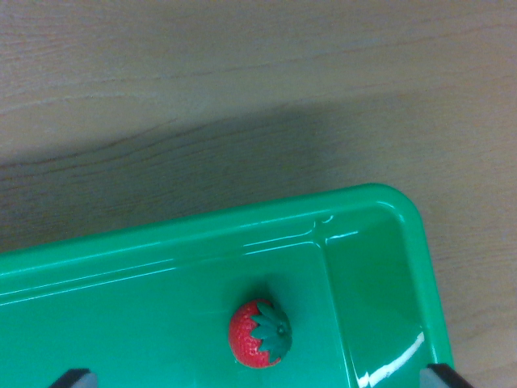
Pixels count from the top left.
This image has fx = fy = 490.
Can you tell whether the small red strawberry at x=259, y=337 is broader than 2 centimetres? yes
